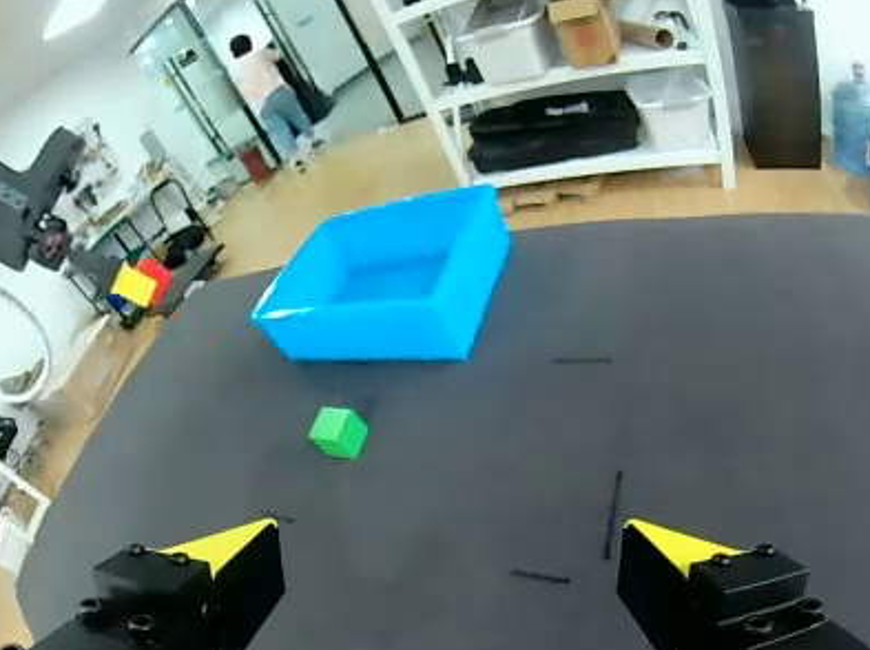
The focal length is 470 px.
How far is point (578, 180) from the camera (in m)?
1.796
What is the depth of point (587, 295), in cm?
38.9
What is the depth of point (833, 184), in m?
1.305
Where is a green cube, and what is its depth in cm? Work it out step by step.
Pixel: (339, 432)
Endpoints: (308, 433), (368, 433)
Size in pixels = 368 - 308 = 60 px
Actual size ≈ 4.9 cm
Distance from the camera = focal length · actual size / size in pixels = 470 · 4.9 / 60 = 38.4 cm
